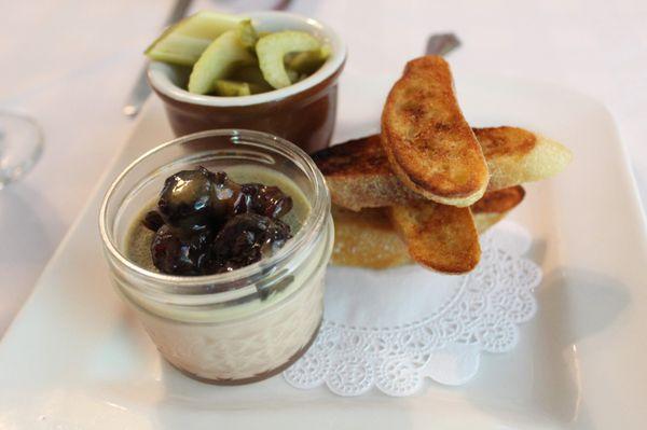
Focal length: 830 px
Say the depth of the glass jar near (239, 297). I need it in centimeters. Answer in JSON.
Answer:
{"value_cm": 23.3}
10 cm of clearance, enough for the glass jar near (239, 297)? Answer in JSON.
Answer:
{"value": true}
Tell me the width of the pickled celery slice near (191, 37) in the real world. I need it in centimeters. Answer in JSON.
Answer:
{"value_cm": 1.5}
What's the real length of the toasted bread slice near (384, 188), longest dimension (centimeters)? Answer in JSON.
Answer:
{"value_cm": 8.2}
